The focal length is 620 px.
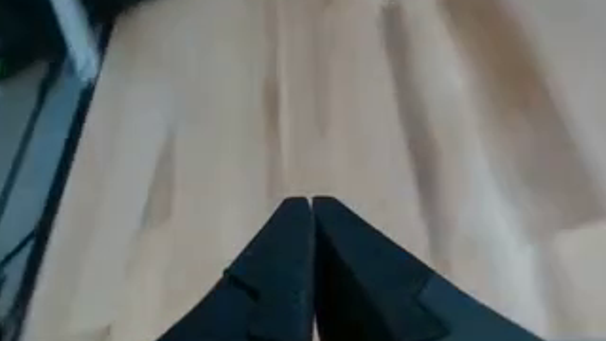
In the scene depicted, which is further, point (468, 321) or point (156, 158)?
point (156, 158)

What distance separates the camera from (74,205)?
53.0 centimetres

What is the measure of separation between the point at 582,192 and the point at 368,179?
11.9 cm

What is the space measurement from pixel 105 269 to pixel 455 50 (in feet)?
0.970

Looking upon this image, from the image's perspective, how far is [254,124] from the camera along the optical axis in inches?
18.32

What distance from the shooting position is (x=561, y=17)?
0.373 meters

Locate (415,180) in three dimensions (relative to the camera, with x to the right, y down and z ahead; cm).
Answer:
(6.4, 0.5, 35.9)

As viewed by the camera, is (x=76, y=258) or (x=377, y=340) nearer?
(x=377, y=340)

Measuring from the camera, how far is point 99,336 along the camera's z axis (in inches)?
16.45

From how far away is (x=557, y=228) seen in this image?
0.301m

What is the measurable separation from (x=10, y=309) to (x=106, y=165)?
5.63 inches

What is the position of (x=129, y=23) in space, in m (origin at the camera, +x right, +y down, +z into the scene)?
(-0.204, -0.172, 0.697)

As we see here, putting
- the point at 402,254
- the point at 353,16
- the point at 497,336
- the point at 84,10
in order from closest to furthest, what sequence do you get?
the point at 497,336, the point at 402,254, the point at 353,16, the point at 84,10

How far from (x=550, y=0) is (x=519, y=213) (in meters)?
0.152

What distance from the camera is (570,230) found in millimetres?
298

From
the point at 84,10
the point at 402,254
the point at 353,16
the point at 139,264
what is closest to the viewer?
the point at 402,254

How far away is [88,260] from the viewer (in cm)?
47.4

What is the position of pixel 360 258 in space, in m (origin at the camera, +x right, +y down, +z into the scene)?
(0.007, 0.011, 0.082)

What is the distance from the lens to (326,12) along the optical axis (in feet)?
1.656

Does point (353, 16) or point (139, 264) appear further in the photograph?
point (353, 16)

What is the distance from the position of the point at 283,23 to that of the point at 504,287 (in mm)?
313

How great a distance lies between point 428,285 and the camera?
0.075 m

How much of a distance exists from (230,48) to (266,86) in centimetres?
8.3
